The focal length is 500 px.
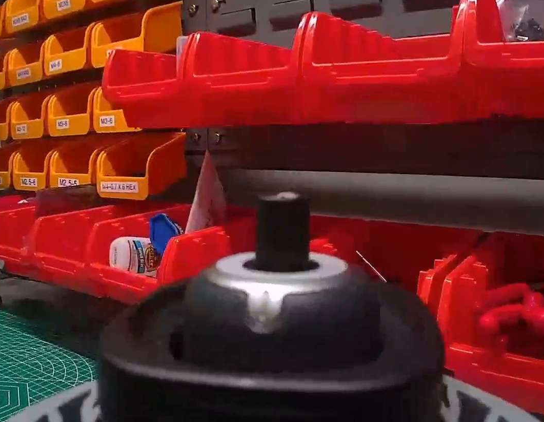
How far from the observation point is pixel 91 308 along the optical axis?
0.695 meters

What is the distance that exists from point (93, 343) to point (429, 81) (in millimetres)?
469

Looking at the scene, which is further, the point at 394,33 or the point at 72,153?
the point at 72,153

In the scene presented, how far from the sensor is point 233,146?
0.580 m

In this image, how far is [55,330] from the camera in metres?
0.606

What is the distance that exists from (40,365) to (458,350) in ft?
1.417

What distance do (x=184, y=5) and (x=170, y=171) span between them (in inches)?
7.92

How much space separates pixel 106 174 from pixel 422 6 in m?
0.397

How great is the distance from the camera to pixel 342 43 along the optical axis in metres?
0.350

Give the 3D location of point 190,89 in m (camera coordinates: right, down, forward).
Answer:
(-0.063, -0.095, 0.388)

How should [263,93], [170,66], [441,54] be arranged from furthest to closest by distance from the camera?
[170,66] > [441,54] > [263,93]

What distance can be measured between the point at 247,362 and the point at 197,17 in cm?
57.2

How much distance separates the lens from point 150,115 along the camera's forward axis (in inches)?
17.28

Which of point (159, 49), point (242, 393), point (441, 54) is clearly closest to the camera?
point (242, 393)

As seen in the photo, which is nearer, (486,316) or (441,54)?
(486,316)

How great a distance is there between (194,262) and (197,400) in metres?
0.335

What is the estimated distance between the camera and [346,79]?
1.032 feet

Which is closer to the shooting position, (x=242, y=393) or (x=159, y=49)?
(x=242, y=393)

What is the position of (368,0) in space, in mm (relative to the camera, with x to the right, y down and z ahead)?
(91, -198, 465)

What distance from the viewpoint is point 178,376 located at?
0.251 ft

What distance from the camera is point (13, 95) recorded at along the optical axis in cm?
77.2

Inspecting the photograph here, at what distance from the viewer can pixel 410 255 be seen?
16.43 inches

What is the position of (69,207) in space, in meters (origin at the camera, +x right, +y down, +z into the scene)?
(-0.232, -0.006, 0.565)
